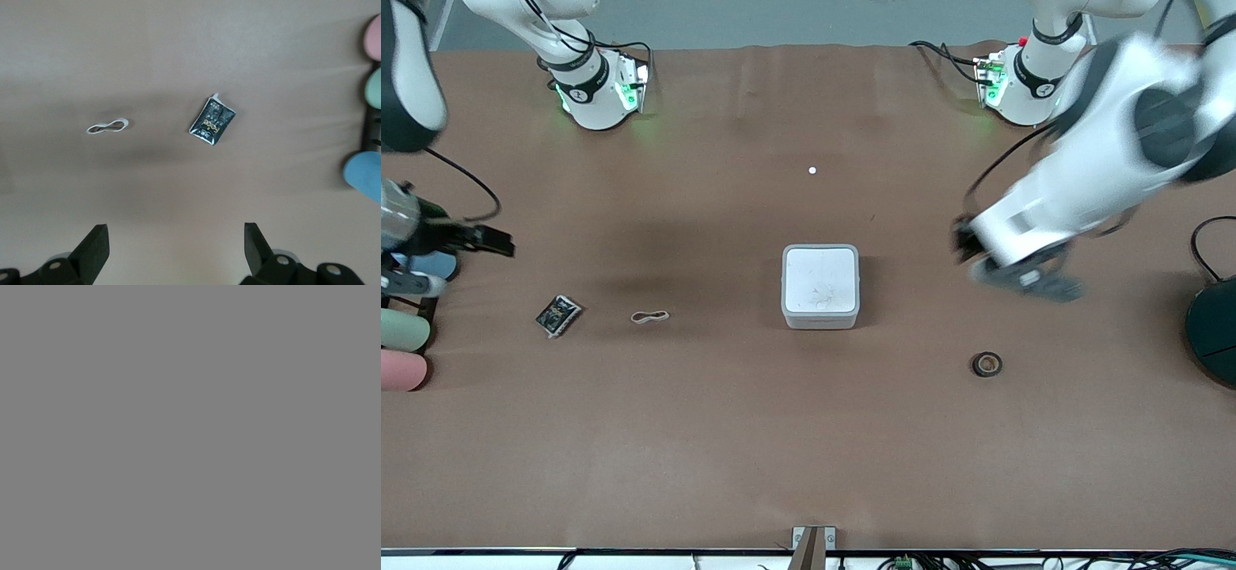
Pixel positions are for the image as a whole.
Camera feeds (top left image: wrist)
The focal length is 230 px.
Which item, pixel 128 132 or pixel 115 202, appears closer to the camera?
pixel 128 132

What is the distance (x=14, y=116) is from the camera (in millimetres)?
438

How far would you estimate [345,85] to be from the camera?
403 millimetres

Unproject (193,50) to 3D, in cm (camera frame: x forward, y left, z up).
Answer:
(39.4, -0.3, 15.9)

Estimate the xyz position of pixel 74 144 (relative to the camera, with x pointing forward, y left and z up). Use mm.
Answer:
(454, 234, -2)

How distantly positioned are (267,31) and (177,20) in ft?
0.492

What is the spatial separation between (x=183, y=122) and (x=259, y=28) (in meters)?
0.204

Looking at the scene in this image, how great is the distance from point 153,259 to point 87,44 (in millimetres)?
479

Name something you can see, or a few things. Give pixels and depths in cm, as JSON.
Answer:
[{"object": "packet", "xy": [212, 121], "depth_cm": 40.7}]

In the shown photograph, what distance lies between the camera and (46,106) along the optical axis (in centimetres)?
43.1

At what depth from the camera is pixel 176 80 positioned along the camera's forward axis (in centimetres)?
41.1

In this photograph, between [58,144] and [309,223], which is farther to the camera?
[309,223]

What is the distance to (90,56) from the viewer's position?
40.0cm

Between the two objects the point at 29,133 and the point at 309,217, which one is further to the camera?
the point at 309,217

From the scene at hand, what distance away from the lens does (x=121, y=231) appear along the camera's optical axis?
0.518 m

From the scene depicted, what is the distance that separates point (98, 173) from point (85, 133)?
0.087 meters

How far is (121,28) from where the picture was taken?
0.385 m

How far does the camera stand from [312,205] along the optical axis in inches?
18.97
